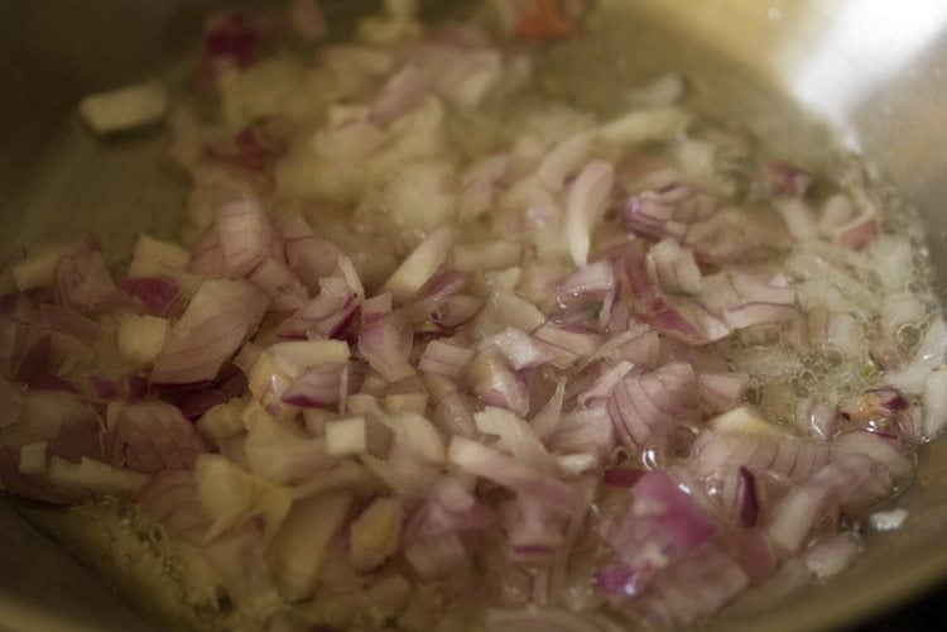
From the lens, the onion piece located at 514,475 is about 0.22 metres away.
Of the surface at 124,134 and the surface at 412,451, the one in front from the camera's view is the surface at 412,451.
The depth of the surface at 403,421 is 0.22 metres.
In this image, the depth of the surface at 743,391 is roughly 0.24 metres.
